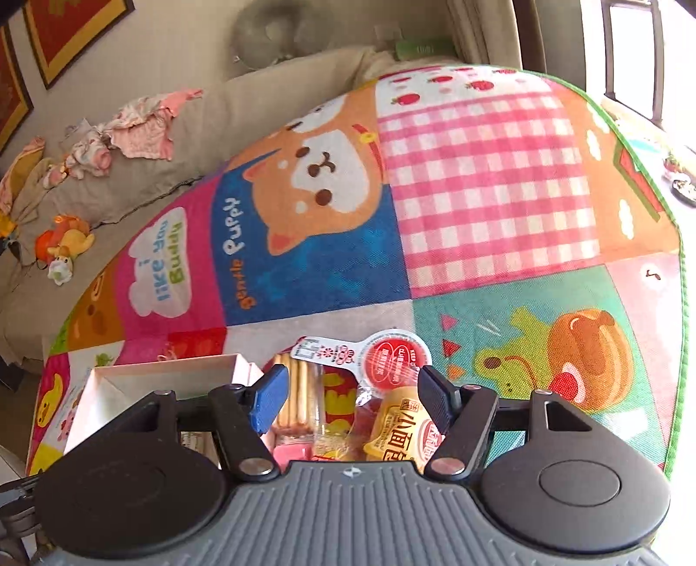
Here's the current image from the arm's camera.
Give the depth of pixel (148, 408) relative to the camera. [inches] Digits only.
2.9

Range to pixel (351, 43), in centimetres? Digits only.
79.6

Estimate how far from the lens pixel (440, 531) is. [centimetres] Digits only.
3.9

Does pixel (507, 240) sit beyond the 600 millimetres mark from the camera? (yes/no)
No

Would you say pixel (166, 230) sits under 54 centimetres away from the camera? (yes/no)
Yes

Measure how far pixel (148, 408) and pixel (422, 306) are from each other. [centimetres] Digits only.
24.3

